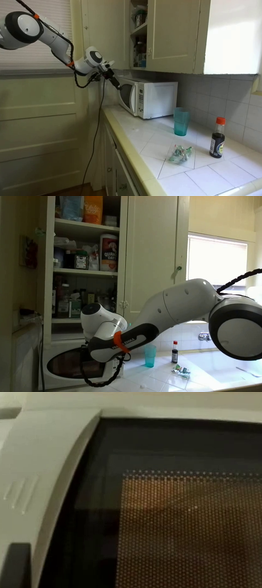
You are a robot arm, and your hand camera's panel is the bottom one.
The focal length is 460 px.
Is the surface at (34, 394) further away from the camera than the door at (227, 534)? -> yes
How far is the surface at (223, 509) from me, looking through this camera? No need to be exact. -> 29 cm
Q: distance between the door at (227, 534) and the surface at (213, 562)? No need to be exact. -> 2 cm
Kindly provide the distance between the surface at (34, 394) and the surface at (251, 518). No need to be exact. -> 17 cm
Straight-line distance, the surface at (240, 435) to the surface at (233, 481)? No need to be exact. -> 4 cm
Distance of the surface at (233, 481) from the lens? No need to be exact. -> 30 cm
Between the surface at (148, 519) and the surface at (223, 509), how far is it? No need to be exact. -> 5 cm
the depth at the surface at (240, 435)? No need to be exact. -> 32 cm
